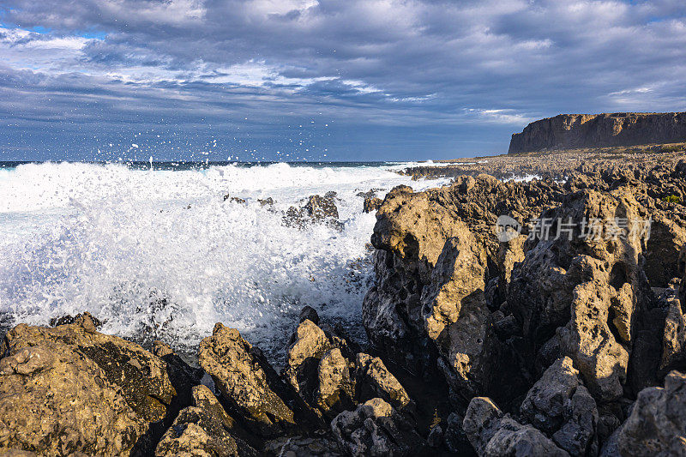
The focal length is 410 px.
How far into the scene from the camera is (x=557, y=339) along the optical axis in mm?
4574

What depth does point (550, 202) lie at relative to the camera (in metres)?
10.6

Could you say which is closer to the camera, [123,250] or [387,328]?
[387,328]

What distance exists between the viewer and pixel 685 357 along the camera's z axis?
377cm

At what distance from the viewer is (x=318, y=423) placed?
4.85 m

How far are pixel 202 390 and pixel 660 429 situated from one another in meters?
4.21

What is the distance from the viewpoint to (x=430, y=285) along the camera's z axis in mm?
5496

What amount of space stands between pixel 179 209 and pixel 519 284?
9.75 m

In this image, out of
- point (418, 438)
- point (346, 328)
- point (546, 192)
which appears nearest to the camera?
point (418, 438)

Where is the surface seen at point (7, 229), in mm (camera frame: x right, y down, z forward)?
(-13081, 33, 16125)

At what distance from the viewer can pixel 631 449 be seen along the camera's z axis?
2.65 meters

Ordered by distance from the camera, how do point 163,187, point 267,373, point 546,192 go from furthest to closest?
point 163,187 → point 546,192 → point 267,373

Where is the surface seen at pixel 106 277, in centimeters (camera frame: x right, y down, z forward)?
(-479, 99, 838)

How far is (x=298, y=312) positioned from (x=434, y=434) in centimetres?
416

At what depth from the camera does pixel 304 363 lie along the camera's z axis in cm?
522

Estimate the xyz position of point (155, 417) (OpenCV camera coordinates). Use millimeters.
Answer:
(-2087, 2101, 4609)

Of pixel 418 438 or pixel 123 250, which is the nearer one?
pixel 418 438

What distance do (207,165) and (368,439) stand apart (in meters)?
71.2

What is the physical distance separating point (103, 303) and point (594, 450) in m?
8.01

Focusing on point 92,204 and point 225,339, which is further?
point 92,204

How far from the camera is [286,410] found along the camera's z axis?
492 cm

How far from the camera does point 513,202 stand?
1046cm

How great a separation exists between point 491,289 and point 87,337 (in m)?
5.74
